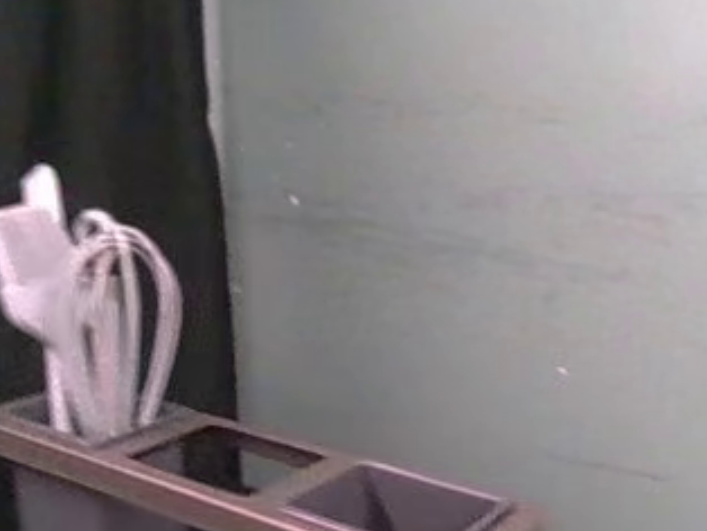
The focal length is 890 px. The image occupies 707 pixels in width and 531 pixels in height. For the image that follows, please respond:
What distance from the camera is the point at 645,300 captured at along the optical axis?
2.566 feet

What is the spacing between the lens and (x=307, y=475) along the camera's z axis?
0.310 m

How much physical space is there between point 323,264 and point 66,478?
0.650m

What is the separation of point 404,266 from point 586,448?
26.1 centimetres

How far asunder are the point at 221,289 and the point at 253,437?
678 millimetres

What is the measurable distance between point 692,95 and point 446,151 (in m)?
0.240

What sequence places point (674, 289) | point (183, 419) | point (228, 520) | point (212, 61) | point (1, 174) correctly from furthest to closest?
point (212, 61) > point (1, 174) > point (674, 289) > point (183, 419) > point (228, 520)

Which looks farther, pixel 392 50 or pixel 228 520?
pixel 392 50

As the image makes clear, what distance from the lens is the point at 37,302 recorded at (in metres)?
0.358

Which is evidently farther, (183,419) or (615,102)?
(615,102)

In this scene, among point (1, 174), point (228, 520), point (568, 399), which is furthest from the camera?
point (1, 174)

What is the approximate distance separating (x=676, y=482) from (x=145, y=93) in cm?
66.9

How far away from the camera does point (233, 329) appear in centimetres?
105.3

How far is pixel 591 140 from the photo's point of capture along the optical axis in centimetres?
78.9

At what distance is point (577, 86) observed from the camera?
0.788 m

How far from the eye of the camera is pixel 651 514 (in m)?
0.808

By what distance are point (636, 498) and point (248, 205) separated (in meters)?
0.527

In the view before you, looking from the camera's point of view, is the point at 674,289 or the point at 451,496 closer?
the point at 451,496

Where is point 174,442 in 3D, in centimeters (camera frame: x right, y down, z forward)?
(-7.0, 7.0, 35.4)

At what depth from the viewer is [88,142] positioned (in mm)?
959

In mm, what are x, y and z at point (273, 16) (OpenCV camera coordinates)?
(-82, -261, 962)

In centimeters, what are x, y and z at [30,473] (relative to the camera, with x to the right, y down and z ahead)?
(-13.2, 8.6, 37.0)

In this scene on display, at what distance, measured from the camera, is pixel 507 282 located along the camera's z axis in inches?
33.73
